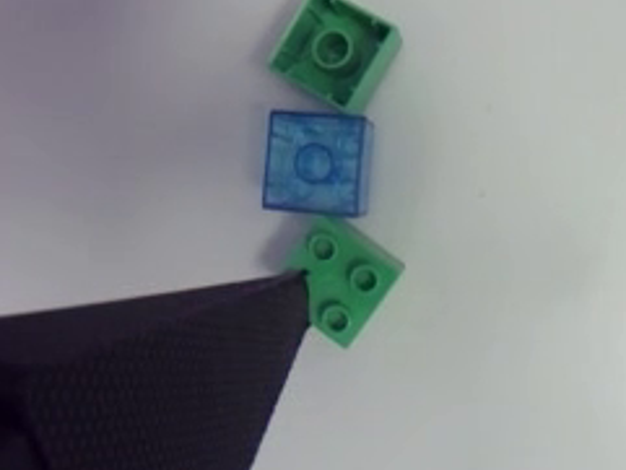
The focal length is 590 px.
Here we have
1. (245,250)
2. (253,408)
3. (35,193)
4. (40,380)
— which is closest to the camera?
(40,380)

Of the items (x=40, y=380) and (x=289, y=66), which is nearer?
(x=40, y=380)

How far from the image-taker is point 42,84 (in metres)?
0.239

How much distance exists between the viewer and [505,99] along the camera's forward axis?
0.189 meters

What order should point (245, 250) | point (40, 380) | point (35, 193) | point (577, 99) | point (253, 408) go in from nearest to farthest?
1. point (40, 380)
2. point (253, 408)
3. point (577, 99)
4. point (245, 250)
5. point (35, 193)

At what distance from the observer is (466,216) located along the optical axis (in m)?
0.195

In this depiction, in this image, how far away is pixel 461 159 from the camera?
0.194 m

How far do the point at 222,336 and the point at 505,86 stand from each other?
0.475 ft

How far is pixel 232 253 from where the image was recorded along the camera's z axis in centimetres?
21.8

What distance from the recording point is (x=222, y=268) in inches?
8.65

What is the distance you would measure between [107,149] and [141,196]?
25mm

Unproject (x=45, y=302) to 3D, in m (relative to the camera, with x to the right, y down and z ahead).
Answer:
(-0.121, 0.033, 0.244)

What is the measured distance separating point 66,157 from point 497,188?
175 mm

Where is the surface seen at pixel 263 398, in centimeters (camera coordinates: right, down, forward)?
(-1.0, 2.8, 10.0)

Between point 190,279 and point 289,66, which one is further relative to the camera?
point 190,279

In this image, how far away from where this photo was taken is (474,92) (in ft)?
0.628

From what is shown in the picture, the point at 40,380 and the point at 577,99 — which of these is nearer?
the point at 40,380

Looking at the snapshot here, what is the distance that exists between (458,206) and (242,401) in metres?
0.125

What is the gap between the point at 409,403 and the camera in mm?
205

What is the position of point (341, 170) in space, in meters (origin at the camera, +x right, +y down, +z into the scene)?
(0.009, -0.020, 0.186)

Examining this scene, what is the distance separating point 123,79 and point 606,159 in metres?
0.187

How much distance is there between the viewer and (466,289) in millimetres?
197

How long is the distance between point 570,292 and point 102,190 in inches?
7.18
